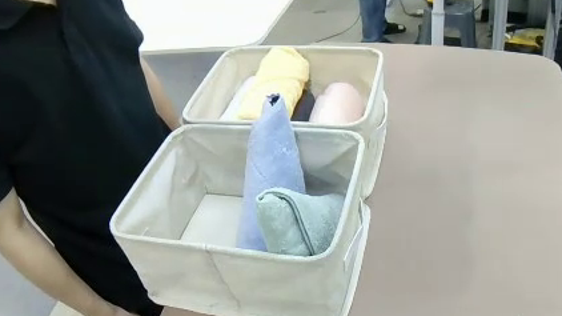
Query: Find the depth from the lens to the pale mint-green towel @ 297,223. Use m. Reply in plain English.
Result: The range from the camera to the pale mint-green towel @ 297,223 is 0.486 meters.
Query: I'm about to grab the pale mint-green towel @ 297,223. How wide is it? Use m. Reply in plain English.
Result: A gripper closing on the pale mint-green towel @ 297,223 needs an opening of about 0.066 meters.
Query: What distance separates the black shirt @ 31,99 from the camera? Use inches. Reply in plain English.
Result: The black shirt @ 31,99 sits 20.9 inches from the camera.
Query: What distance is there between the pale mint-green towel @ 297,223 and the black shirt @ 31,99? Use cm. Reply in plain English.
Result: The actual distance between the pale mint-green towel @ 297,223 and the black shirt @ 31,99 is close to 39.0 centimeters.
